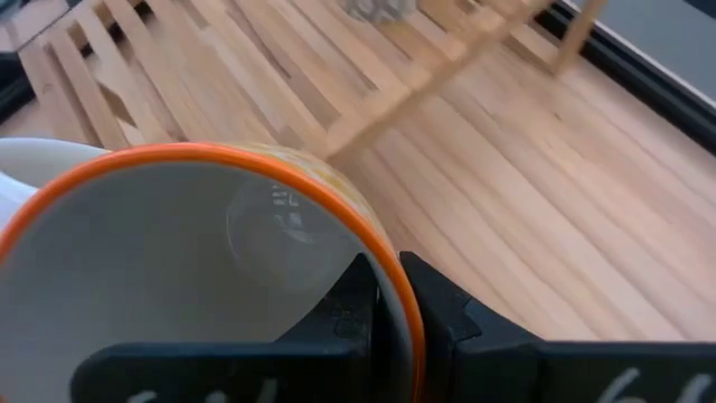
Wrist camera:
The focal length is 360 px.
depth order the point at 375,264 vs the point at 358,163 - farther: point at 358,163
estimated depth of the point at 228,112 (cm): 24
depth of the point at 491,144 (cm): 37
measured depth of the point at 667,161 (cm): 33
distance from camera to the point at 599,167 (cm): 34
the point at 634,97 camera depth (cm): 35
